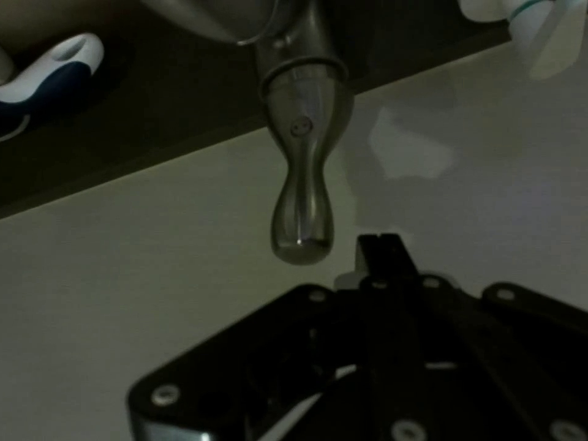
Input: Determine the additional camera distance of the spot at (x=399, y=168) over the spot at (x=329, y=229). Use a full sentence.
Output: Behind the spot at (x=329, y=229), at a greater camera distance, sits the spot at (x=399, y=168), by 13.3 cm.
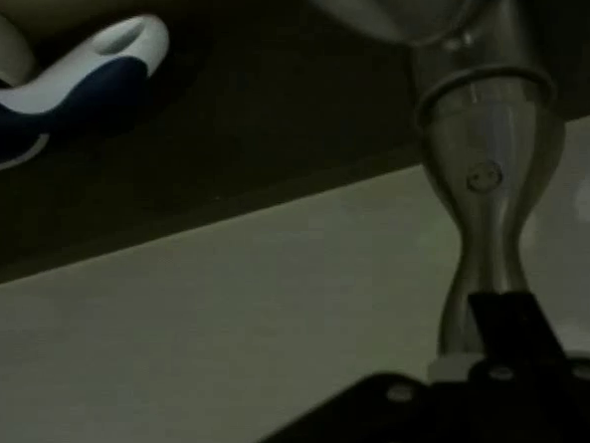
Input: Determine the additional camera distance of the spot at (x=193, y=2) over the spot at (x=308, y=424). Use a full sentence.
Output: Behind the spot at (x=308, y=424), at a greater camera distance, sits the spot at (x=193, y=2), by 29.2 cm.
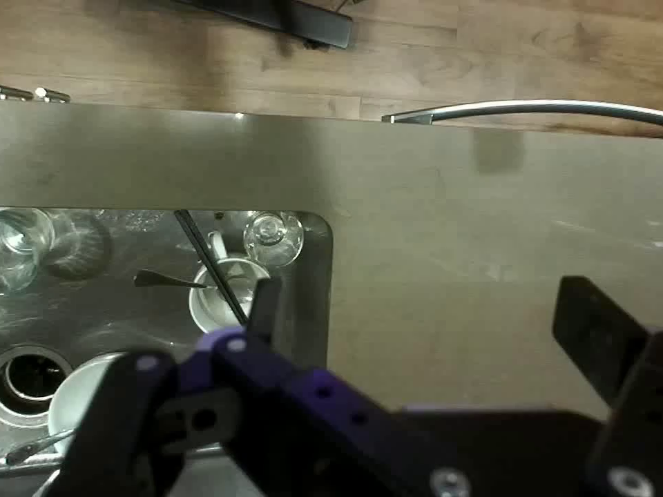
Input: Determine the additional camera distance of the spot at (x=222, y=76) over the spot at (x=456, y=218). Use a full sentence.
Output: Behind the spot at (x=456, y=218), at a greater camera distance, sits the spot at (x=222, y=76), by 92.2 cm.
